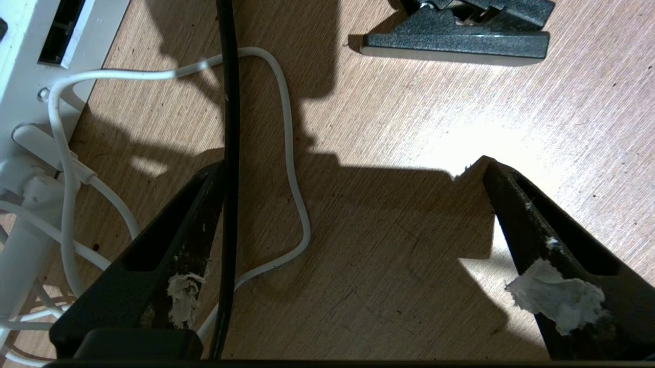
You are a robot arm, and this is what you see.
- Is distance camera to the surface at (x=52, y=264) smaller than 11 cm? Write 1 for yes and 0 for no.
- 0
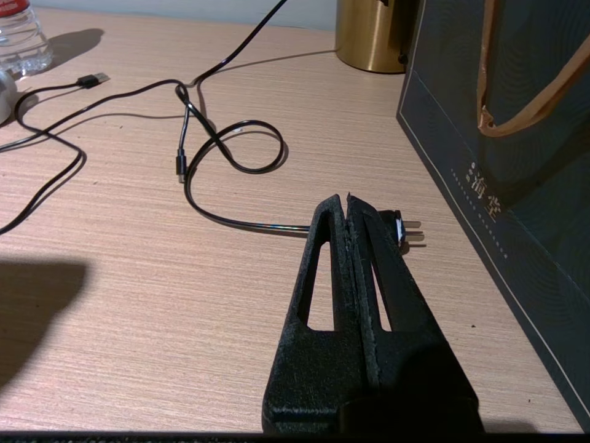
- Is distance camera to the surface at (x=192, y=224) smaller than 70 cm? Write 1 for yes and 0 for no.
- 1
